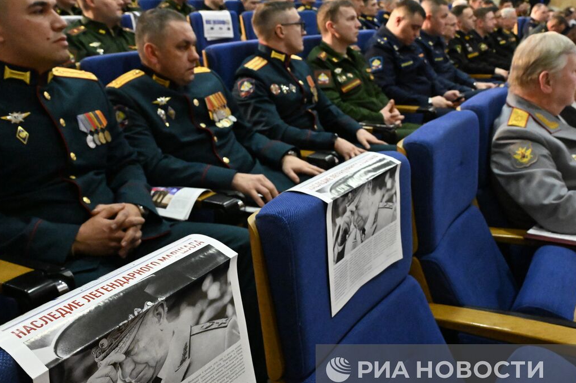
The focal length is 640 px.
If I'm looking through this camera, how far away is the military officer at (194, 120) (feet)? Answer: 6.8 feet.
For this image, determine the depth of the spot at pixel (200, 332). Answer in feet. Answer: 2.7 feet.
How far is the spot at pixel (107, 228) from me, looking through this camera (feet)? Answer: 4.9 feet.
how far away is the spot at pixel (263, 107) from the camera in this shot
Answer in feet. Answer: 7.9 feet.
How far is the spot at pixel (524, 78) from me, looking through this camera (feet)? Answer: 5.8 feet.
